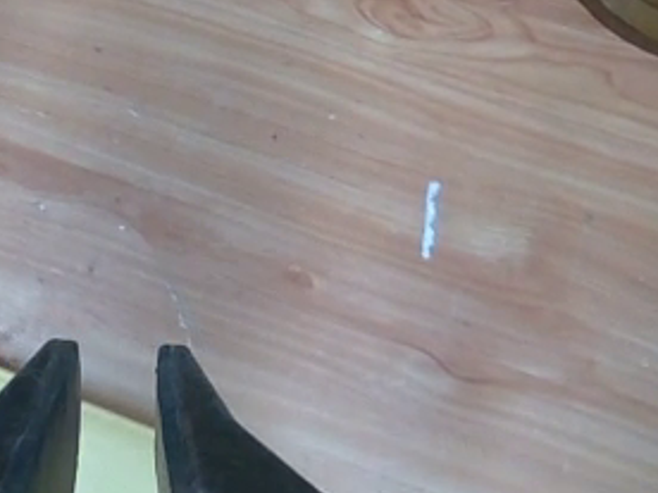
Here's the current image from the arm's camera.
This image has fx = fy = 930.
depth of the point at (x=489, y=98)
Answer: It's 32.8cm away.
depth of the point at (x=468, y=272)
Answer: It's 32.1cm away.
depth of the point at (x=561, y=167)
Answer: It's 32.6cm away.
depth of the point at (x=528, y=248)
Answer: It's 32.3cm away.
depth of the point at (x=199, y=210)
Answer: It's 31.8cm away.
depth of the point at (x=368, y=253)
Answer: It's 32.0cm away.
